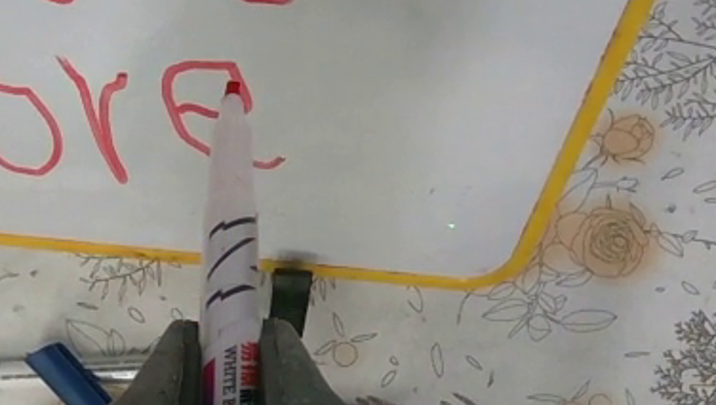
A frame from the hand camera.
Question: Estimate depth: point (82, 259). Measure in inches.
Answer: 11.8 inches.

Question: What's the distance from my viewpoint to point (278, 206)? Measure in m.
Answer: 0.265 metres.

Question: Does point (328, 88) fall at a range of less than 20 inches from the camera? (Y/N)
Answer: Y.

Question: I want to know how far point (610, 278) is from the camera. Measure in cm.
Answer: 32.6 centimetres.

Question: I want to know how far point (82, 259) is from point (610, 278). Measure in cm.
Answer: 19.9 centimetres.

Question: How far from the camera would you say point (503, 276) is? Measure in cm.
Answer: 29.3 centimetres.

